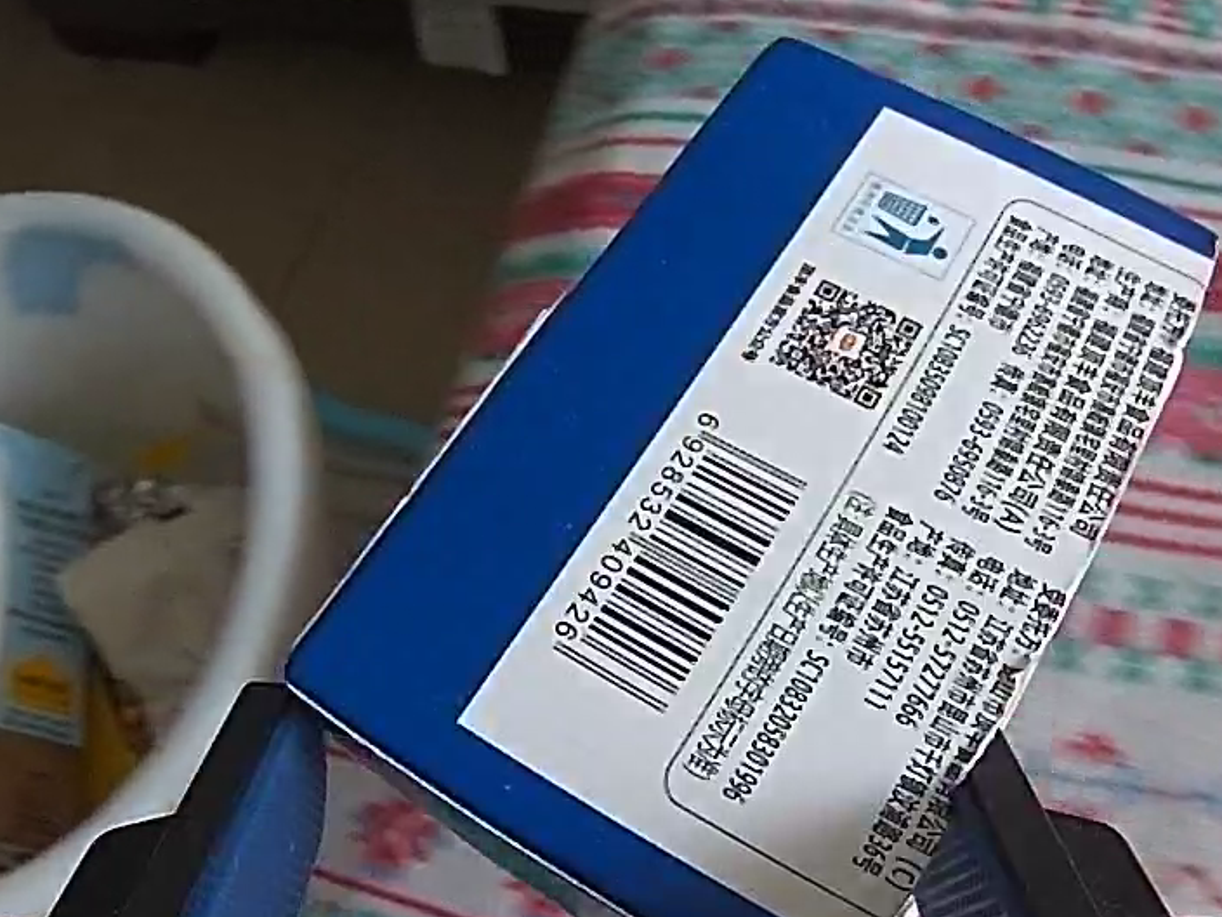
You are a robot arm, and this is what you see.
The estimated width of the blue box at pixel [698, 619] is 2.3 inches.
